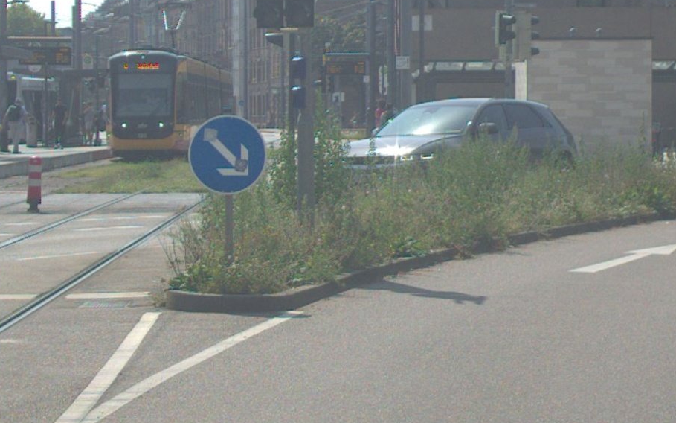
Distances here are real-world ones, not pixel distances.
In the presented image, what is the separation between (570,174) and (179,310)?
568 inches

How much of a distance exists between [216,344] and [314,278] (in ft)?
11.5

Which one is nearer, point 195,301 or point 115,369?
point 115,369

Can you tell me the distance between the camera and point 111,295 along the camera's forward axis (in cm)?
2001

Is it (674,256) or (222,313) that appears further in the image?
(674,256)

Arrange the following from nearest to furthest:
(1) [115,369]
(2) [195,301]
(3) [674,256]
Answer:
(1) [115,369] < (2) [195,301] < (3) [674,256]

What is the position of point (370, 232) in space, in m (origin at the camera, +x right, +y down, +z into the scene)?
(0.28, 0.18, 22.10)

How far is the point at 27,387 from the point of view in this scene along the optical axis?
13.6 meters

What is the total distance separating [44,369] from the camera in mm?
14513

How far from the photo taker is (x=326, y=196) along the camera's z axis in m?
23.1

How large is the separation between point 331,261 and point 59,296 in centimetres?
216

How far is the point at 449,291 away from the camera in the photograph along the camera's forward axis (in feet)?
67.6

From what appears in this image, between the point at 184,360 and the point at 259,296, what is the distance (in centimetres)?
380

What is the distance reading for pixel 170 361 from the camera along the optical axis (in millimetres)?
15095

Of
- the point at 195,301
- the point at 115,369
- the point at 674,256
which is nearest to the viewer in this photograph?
the point at 115,369

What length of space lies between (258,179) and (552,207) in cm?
977

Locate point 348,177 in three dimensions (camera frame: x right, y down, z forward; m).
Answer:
(0.11, -0.36, 26.84)

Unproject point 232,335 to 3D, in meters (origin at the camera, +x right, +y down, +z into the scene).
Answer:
(-0.69, 0.81, 16.72)

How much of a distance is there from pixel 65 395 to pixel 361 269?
26.0ft

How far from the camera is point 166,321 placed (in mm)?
17588

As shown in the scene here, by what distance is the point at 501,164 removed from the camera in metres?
30.3

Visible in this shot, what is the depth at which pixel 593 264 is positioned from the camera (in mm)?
24195
